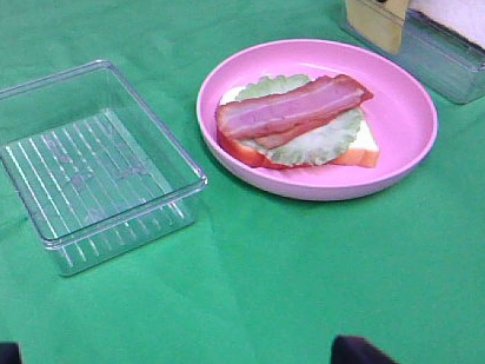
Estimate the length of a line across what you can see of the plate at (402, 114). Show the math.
Physical size ≈ 20.7 cm
Edge pixels: (198, 119), (437, 119)
Size in pixels = 437 - 198 = 239 px
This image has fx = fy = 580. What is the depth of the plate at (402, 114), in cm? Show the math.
Depth = focal length * physical size / size in pixels = 580 * 20.7 / 239 = 50.2 cm
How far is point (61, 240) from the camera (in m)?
0.41
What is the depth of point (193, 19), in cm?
68.3
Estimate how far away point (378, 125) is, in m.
0.54
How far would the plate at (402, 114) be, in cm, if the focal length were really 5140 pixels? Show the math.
Depth = focal length * physical size / size in pixels = 5140 * 20.7 / 239 = 445.2 cm
